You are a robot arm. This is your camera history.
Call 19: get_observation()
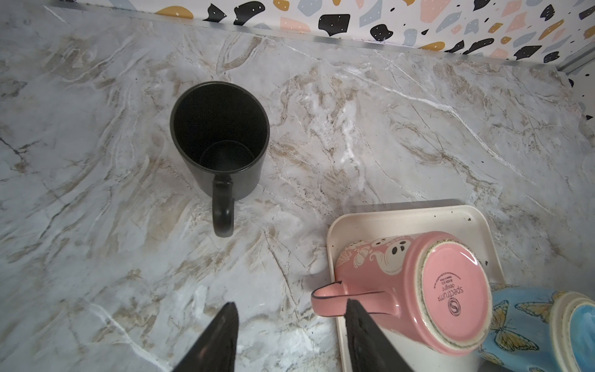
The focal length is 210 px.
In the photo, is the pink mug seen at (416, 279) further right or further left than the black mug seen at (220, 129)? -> right
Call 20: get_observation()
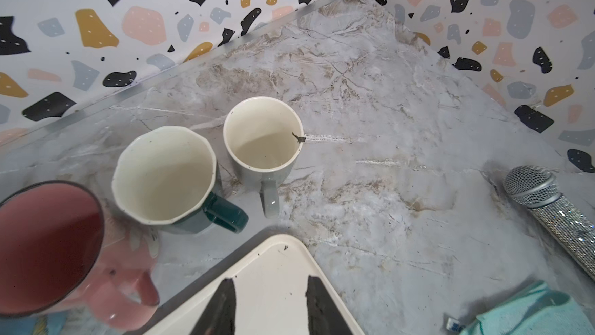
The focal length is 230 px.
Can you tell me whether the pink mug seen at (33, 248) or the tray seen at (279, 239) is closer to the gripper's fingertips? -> tray
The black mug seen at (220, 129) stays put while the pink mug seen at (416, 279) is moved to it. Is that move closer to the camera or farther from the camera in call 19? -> farther
